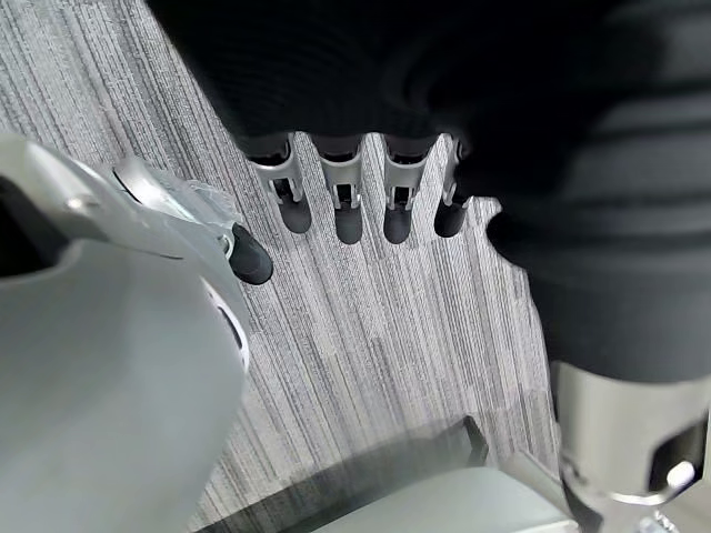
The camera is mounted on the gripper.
What depth does the camera see the spot at pixel x=386, y=128 at? [m] 0.078 meters
What depth does the camera see the spot at pixel x=257, y=408 at? [m] 0.606 meters
What depth does the camera see the spot at pixel x=471, y=230 at? [m] 0.626 meters
What depth does the camera see the spot at pixel x=279, y=449 at? [m] 0.635 meters
What depth does the camera see the spot at pixel x=8, y=94 at? [m] 0.425 meters
